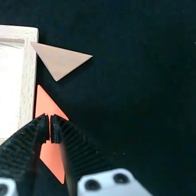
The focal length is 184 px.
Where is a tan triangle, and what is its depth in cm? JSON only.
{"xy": [59, 59], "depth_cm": 14.8}
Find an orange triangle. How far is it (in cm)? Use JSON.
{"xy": [47, 104], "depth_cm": 14.8}
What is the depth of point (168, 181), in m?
0.151
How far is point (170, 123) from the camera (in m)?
0.153
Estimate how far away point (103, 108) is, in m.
0.150
